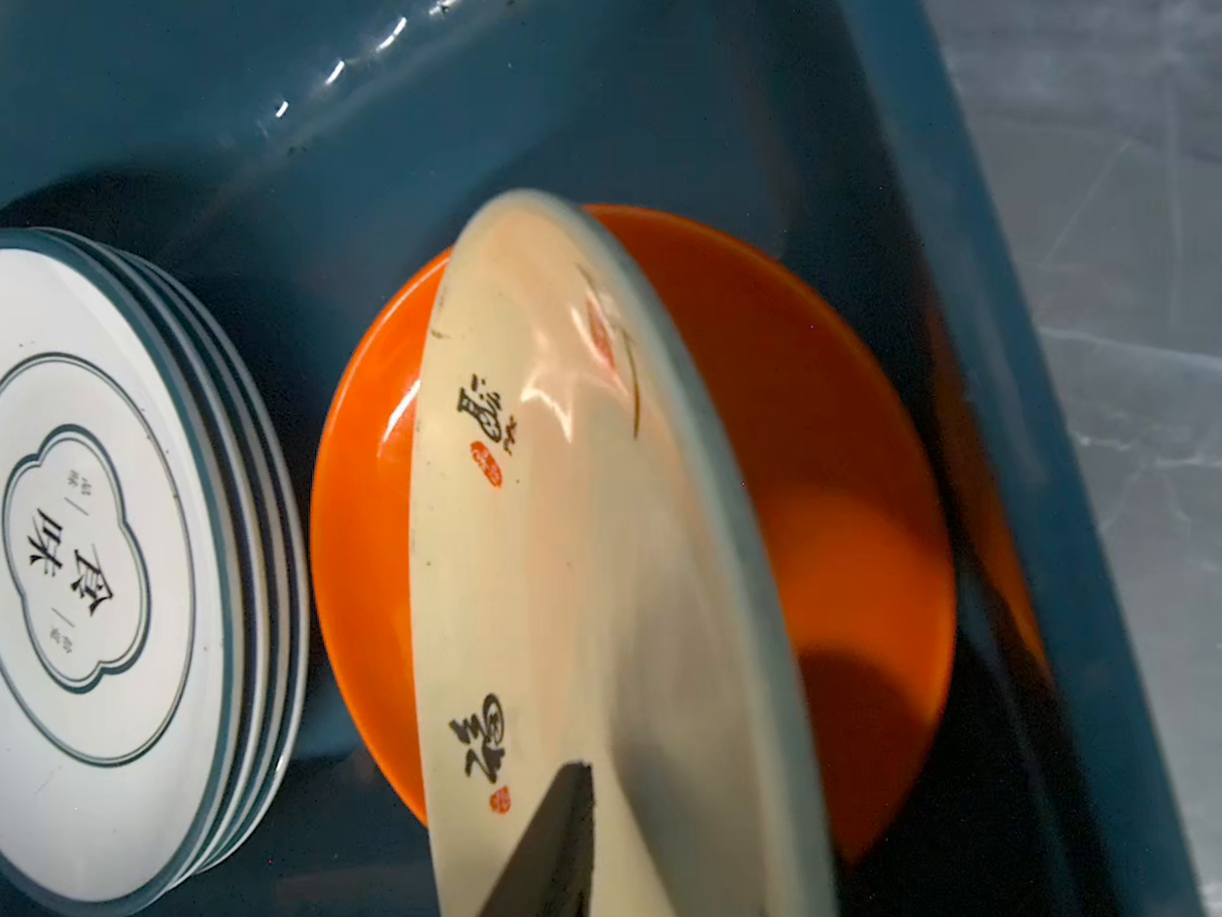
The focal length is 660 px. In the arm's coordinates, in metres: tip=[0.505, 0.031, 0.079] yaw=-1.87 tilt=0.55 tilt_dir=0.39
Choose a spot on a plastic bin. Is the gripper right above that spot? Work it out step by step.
Plastic bin: pixel (231, 66)
Spot straight below the gripper: (763, 643)
Error right in the image ≈ -0.135 m
Error up in the image ≈ 0.133 m
Image right, in the arm's axes = (cos(yaw), sin(yaw)) = (cos(-1.87), sin(-1.87)) = (-0.295, -0.956)
Image up, in the arm's axes = (-sin(yaw), cos(yaw)) = (0.956, -0.295)
Move = error right * image right + error up * image up = -0.135 * (-0.295, -0.956) + 0.133 * (0.956, -0.295) = (0.167, 0.090) m
Goal = tip + move = (0.505, 0.031) + (0.167, 0.090) = (0.672, 0.121) m
Distance to move = sqrt(0.167^2 + 0.090^2) = 0.190 m
Lined up (within 0.02 m)? 0.190 >= 0.02, so no
